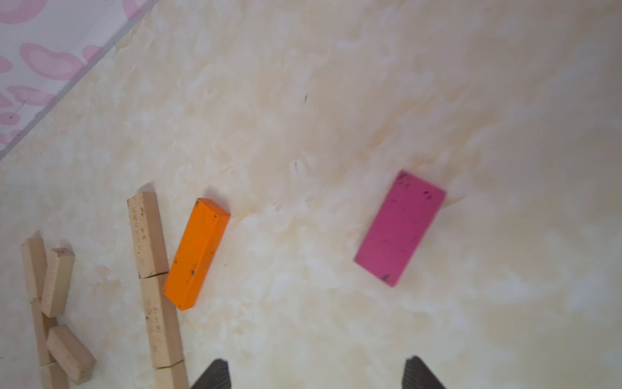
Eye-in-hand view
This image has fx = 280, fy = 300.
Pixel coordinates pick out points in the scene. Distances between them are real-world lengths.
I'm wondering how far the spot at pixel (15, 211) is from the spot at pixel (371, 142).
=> 53.8 cm
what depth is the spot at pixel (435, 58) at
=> Around 17.7 cm.
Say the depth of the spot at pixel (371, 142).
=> 19.0 cm or so.
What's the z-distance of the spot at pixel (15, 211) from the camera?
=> About 41.6 cm.
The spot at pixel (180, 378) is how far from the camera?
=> The camera is 24.0 cm from the spot at pixel (180, 378).
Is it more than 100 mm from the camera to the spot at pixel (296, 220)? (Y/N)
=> Y
